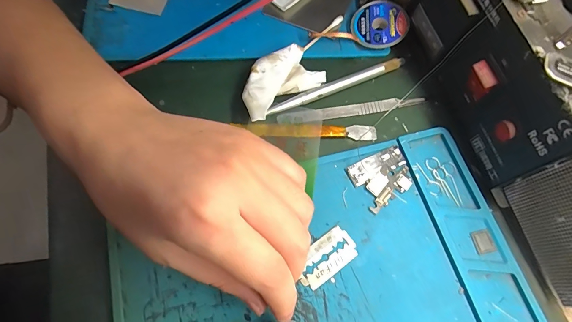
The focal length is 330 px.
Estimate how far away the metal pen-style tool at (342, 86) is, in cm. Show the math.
Edges: (266, 112), (405, 60)
True span across the line of sight ≈ 11.5 cm
Apparent span = √((405 - 266)² + (112 - 60)²) = 148 px
Distance = focal length × true span / apparent span = 330 × 11.5 / 148 = 25.6 cm
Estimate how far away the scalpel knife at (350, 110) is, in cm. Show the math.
Edges: (277, 117), (422, 102)
True span across the line of sight ≈ 11.2 cm
Apparent span = √((422 - 277)² + (117 - 102)²) = 146 px
Distance = focal length × true span / apparent span = 330 × 11.2 / 146 = 25.3 cm
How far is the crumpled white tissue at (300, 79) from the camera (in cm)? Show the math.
Edges: (250, 118), (325, 71)
True span across the line of sight ≈ 6.6 cm
Apparent span = √((325 - 250)² + (118 - 71)²) = 89 px
Distance = focal length × true span / apparent span = 330 × 6.6 / 89 = 24.5 cm
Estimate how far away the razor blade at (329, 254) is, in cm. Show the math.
Edges: (299, 281), (350, 237)
True span across the line of sight ≈ 4.3 cm
Apparent span = √((350 - 299)² + (281 - 237)²) = 67 px
Distance = focal length × true span / apparent span = 330 × 4.3 / 67 = 21.2 cm
